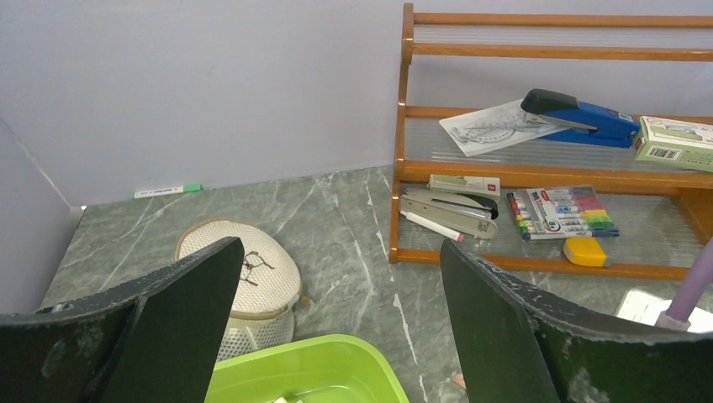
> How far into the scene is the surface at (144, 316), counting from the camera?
8.0 cm
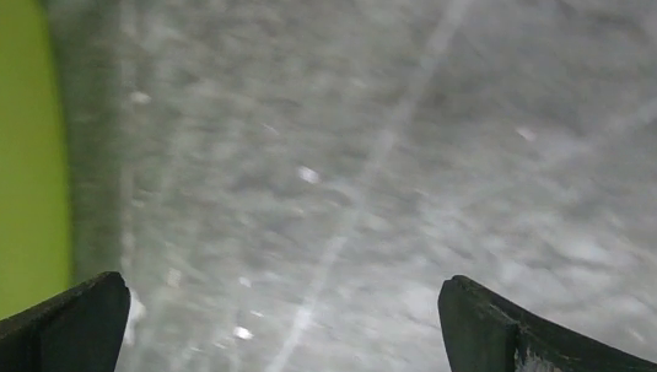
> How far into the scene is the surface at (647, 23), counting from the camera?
19.6 cm
